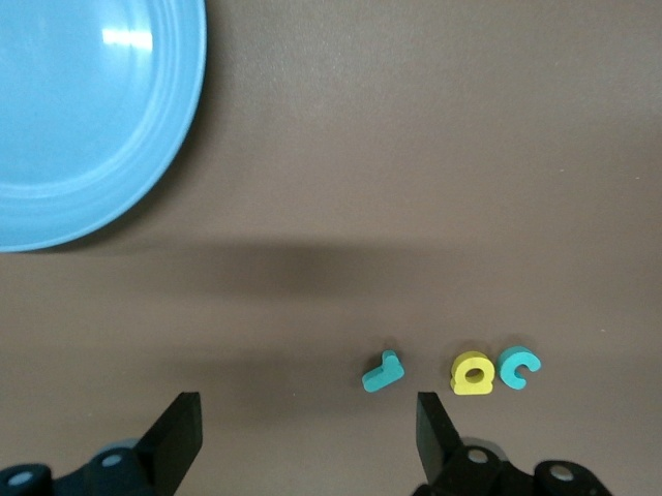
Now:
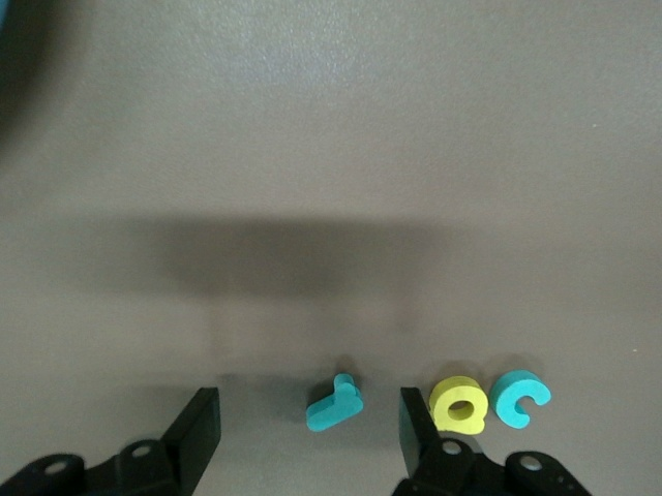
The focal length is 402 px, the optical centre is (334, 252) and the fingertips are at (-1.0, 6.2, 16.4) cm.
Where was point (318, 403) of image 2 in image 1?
[371, 371]
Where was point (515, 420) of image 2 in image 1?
[515, 382]
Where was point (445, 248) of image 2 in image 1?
[458, 258]
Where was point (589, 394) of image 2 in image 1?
[570, 363]
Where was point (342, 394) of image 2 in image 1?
[389, 364]
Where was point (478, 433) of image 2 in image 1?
[488, 393]
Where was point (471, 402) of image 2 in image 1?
[482, 369]
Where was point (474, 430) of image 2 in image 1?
[484, 391]
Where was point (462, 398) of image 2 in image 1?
[475, 366]
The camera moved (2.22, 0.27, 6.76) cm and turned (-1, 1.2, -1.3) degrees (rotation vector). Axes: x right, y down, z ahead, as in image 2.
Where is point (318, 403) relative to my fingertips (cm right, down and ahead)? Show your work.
Same point in image 1: (371, 371)
Lens distortion: small
Corrected for the turn = (371, 371) rotated by (1, -1.2, 1.3) degrees = (360, 364)
Parallax in x = 360 - 318 = 42 px
Pixels from centre = 360 - 334 = 26 px
Depth = (focal length * move right - pixels from centre * move ahead) / parallax = (402 * 2.22 - 26 * 6.76) / 42 = (892.44 - 175.76) / 42 = 716.68 / 42 = 17.1 cm
Right of the camera = (x - centre x) * depth / focal length = (318 - 334) * 17.1 / 402 = -0.7 cm
Down from the camera = (y - centre y) * depth / focal length = (403 - 252) * 17.1 / 402 = 6.4 cm
Offset = (right, down, depth) - fingertips = (-0.7, 6.4, 17.1) - (-1.0, 6.2, 16.4) = (0.3, 0.2, 0.7) cm
Is that point where the fingertips would close? maybe
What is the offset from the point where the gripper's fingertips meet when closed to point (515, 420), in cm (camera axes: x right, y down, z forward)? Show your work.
Same point in image 1: (515, 382)
Lens distortion: small
Corrected for the turn = (515, 382) rotated by (1, -1.2, 1.3) degrees = (501, 377)
Parallax in y = 377 - 420 = -43 px
Pixels from centre = 377 - 252 = 125 px
Depth = (focal length * move down - pixels from centre * move ahead) / parallax = (402 * 0.27 - 125 * 6.76) / (-43) = (108.54 - 845) / (-43) = -736.46 / (-43) = 17.1 cm
Right of the camera = (x - centre x) * depth / focal length = (515 - 334) * 17.1 / 402 = 7.7 cm
Down from the camera = (y - centre y) * depth / focal length = (420 - 252) * 17.1 / 402 = 7.1 cm
Offset = (right, down, depth) - fingertips = (7.7, 7.1, 17.1) - (-1.0, 6.2, 16.4) = (8.7, 0.9, 0.7) cm
Is that point where the fingertips would close? no
